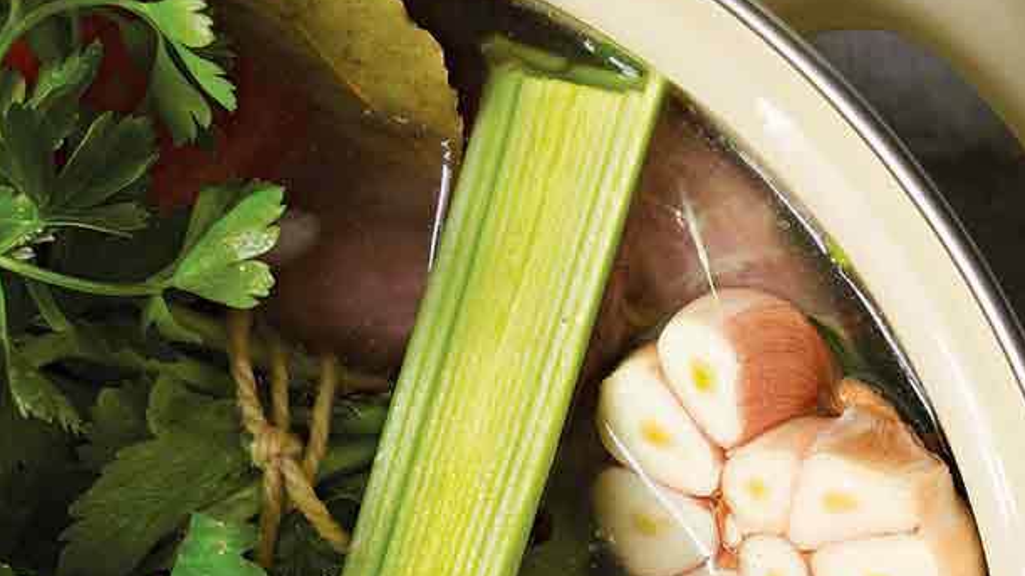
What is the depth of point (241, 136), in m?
0.80
